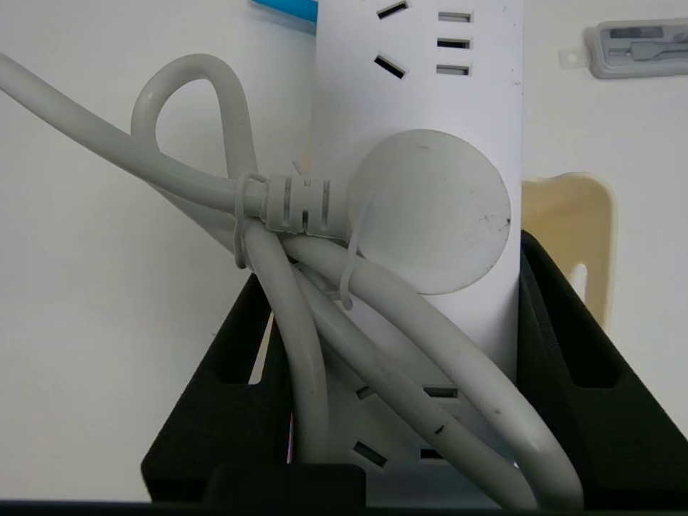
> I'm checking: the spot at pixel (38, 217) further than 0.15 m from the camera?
Yes
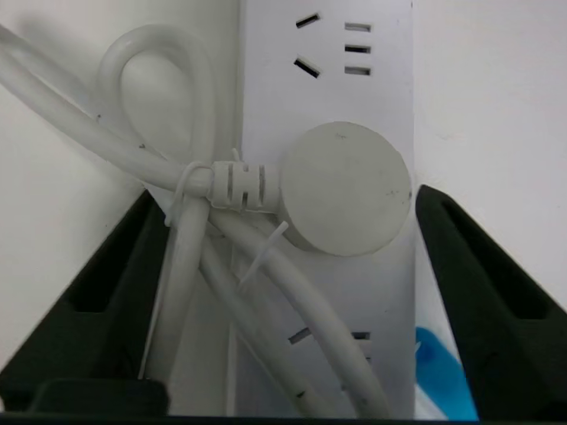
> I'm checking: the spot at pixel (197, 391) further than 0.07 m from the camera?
Yes
